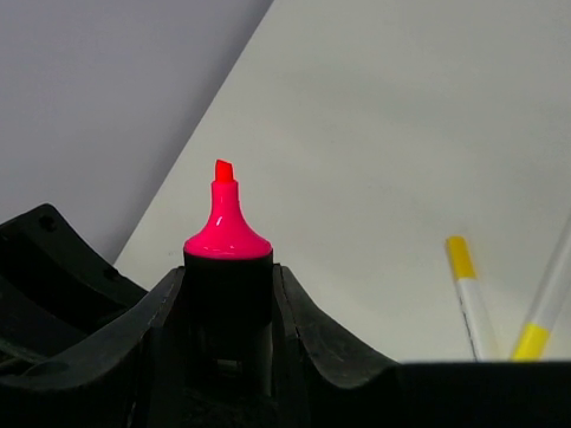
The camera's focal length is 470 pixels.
**Question:** What's the approach-axis offset to the yellow-capped pen near (x=478, y=324) from the fingertips? Tell me briefly.
**Answer:** 0.048 m along the approach axis.

**Question:** Does the yellow-capped pen near (x=478, y=324) lie left or right of the jaws? Answer in a sentence.
**Answer:** Pretty sure it's right.

